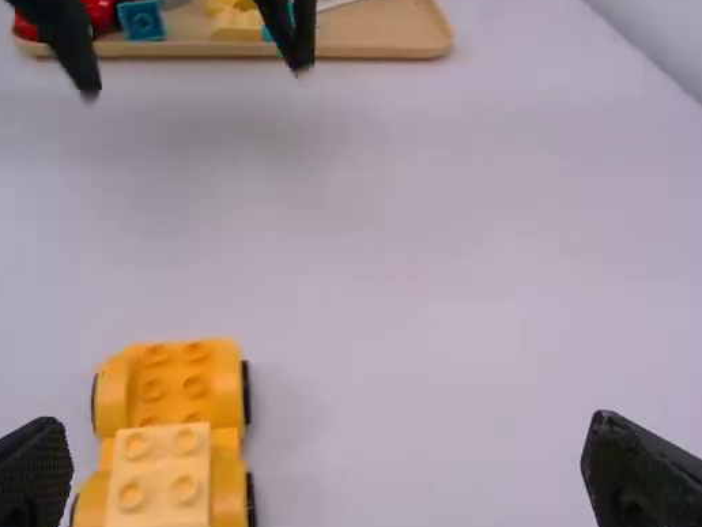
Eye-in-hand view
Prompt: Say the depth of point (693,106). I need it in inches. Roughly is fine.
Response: About 18 in.

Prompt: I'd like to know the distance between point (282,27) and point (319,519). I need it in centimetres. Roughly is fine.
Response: 22 cm or so.

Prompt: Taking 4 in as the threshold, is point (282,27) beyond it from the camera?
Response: Yes.

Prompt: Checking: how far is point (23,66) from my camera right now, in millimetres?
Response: I'd estimate 406 mm.

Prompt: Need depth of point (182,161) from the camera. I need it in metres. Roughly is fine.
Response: It's roughly 0.34 m from the lens.

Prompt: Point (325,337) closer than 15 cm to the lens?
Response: No.

